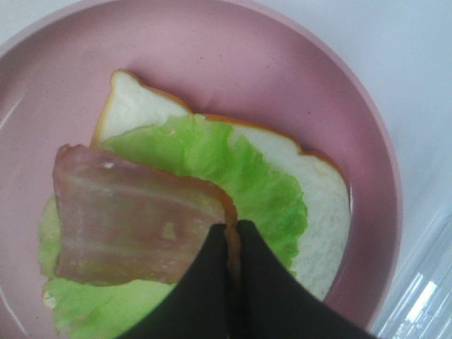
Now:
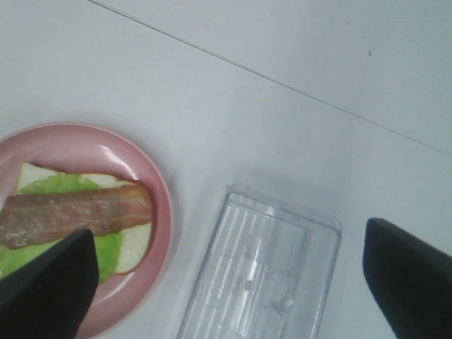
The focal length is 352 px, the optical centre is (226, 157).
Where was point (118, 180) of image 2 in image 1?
[300, 152]
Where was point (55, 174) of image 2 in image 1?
[183, 116]
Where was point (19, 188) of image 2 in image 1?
[106, 133]
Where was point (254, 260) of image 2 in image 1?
out of view
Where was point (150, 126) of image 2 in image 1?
[369, 41]
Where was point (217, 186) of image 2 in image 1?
[450, 188]
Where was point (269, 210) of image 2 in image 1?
out of view
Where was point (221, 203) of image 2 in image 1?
[447, 220]
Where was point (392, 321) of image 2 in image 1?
on the gripper
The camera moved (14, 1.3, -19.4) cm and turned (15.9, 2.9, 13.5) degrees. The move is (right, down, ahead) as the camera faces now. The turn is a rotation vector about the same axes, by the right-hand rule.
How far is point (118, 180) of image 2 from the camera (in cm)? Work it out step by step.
Match in image 1: (300, 152)
Lens distortion: small
With the camera's turn undone = (300, 152) rotated by (-15.9, -2.9, -13.5) degrees = (292, 235)
Disparity in x = 292 − 118 = 174 px
Pixels from centre = 292 − 226 = 66 px
Depth = (focal length × move right − pixels from centre × move ahead) / disparity = (352 × 14 − 66 × (-19.4)) / 174 = (4928 − (-1280.4)) / 174 = 6208.4 / 174 = 35.7 cm
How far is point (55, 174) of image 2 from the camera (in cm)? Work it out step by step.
Match in image 1: (183, 116)
Lens distortion: small
With the camera's turn undone = (183, 116) rotated by (-15.9, -2.9, -13.5) degrees = (167, 227)
Disparity in x = 167 − 55 = 112 px
Pixels from centre = 167 − 226 = -59 px
Depth = (focal length × move right − pixels from centre × move ahead) / disparity = (352 × 14 − (-59) × (-19.4)) / 112 = (4928 − 1144.6) / 112 = 3783.4 / 112 = 33.8 cm
